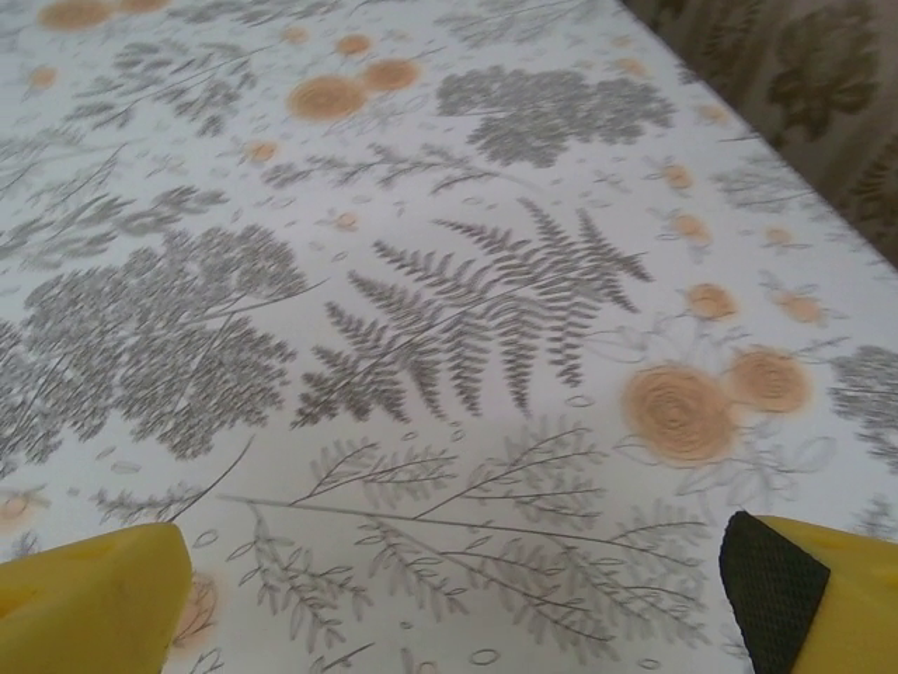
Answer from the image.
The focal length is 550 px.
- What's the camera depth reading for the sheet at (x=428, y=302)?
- From where the picture was taken, the sheet is about 22 cm away.
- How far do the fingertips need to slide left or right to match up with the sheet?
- The off-center distance of the sheet from the gripper centerline is 1 cm to the left.
